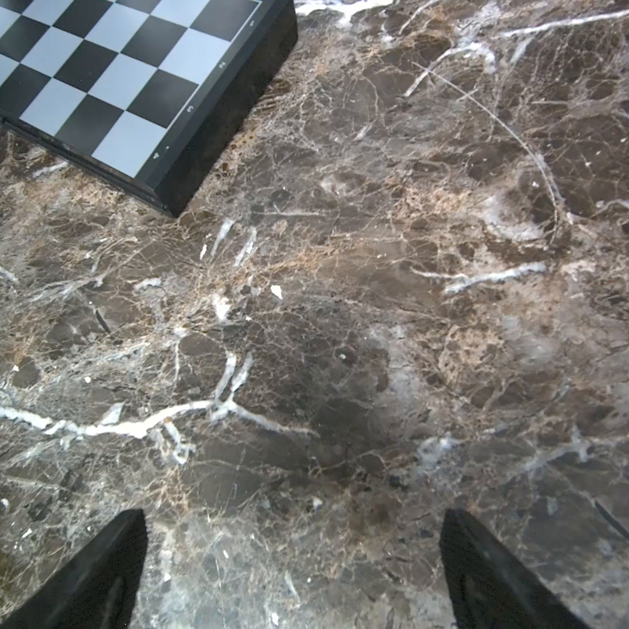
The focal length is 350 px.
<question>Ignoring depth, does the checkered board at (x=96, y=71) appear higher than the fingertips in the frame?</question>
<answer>yes</answer>
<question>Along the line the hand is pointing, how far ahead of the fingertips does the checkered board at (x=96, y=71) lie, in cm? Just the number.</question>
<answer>19.3</answer>
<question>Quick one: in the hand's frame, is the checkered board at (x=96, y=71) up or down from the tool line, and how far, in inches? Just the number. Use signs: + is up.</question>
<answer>4.7</answer>
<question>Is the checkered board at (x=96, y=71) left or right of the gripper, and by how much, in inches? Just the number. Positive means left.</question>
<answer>4.7</answer>
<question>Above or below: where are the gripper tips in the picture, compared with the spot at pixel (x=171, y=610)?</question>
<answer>above</answer>
